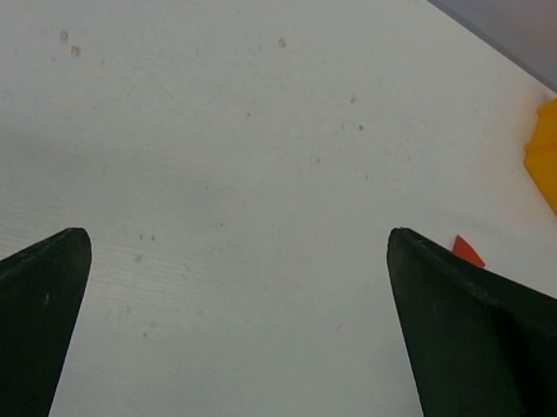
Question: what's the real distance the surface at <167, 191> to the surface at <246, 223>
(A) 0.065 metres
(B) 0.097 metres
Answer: (A) 0.065 metres

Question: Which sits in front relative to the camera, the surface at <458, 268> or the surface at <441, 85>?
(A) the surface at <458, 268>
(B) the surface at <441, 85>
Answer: (A) the surface at <458, 268>

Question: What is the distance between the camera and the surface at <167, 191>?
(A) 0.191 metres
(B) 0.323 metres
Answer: (B) 0.323 metres

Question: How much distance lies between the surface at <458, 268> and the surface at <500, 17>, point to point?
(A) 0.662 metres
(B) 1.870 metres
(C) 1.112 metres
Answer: (A) 0.662 metres

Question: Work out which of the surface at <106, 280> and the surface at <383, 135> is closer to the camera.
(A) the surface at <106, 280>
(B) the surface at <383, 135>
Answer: (A) the surface at <106, 280>

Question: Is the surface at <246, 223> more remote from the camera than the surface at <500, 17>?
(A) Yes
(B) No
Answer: (B) No

